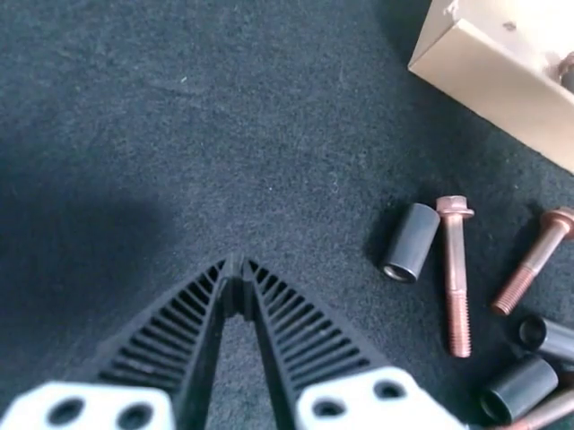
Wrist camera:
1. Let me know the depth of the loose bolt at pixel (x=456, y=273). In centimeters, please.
It's 18.4 cm away.
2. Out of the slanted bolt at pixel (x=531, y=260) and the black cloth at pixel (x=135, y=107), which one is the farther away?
It's the slanted bolt.
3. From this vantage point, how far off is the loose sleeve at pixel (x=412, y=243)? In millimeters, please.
Looks like 178 mm.
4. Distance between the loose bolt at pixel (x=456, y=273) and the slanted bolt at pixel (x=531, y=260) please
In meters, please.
I'd say 0.045 m.
